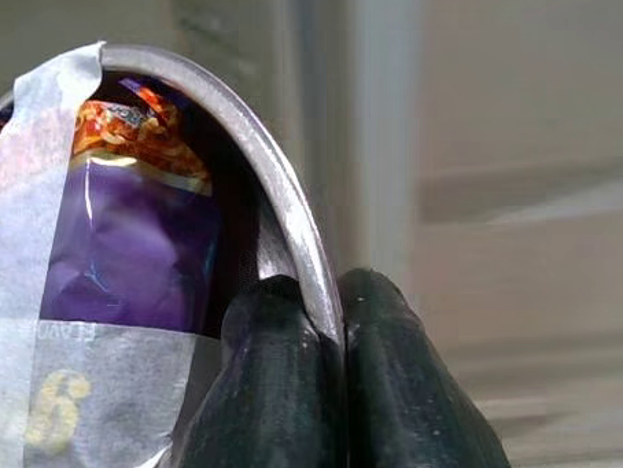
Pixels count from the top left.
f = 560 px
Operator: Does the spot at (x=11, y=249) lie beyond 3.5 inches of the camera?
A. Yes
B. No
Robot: A
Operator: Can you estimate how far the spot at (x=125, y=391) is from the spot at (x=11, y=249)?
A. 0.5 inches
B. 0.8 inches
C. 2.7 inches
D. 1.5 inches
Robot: D
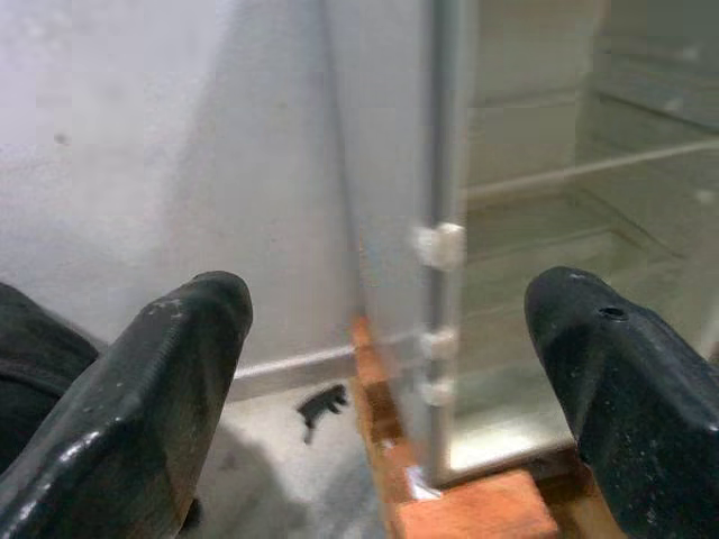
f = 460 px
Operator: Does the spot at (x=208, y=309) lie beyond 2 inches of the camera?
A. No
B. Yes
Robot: B
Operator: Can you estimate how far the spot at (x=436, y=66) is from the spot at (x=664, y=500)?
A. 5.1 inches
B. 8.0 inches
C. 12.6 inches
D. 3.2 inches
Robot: C
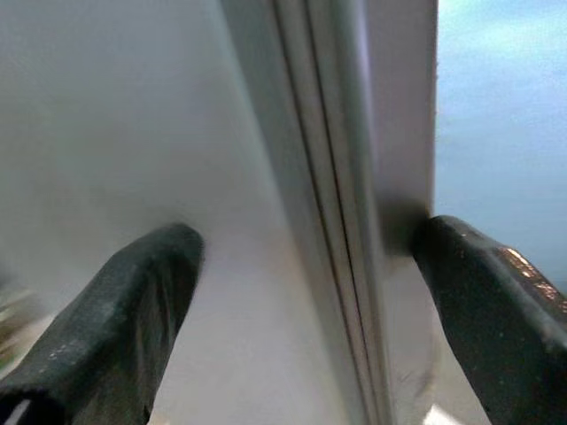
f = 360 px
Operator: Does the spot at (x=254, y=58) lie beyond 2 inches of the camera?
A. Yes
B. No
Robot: A
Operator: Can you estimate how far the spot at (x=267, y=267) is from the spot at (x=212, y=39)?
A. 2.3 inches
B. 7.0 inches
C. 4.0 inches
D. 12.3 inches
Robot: A
